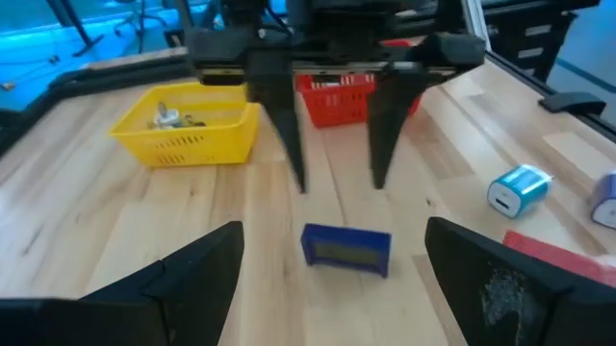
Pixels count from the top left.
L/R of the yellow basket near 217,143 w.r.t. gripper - left
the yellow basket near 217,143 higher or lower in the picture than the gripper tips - higher
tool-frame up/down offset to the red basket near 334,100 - up 15 mm
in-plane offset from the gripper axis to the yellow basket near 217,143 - left 109 mm / down 25 mm
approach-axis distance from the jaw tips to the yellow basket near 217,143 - 224 mm
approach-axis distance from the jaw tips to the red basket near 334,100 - 266 mm
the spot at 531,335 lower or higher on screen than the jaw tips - lower
